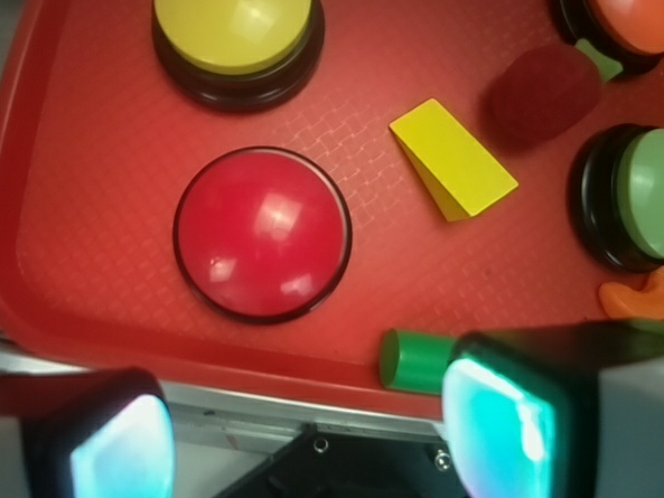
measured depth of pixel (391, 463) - 17.1 cm.
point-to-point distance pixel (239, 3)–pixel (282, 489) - 22.1 cm.
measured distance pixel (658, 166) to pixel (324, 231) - 17.9 cm.
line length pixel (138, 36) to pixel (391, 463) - 25.0 cm.
